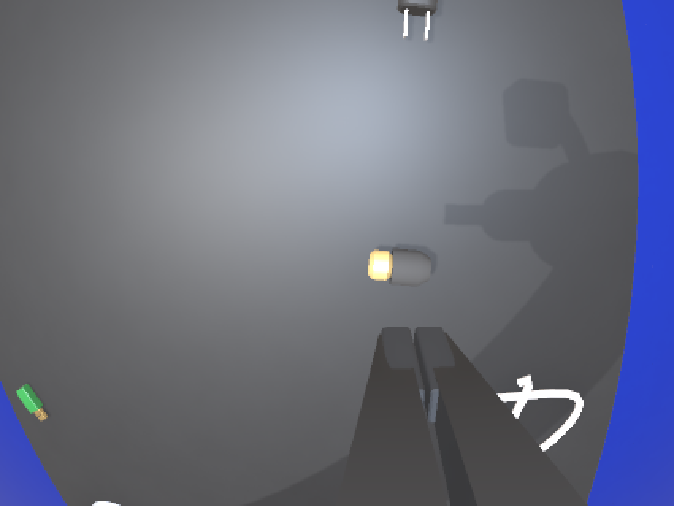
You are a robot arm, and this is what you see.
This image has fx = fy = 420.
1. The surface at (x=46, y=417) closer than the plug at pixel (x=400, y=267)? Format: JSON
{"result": false}
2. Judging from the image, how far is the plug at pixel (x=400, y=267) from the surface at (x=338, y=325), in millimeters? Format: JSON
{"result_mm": 66}
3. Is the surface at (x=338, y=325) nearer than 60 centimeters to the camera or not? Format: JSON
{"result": true}
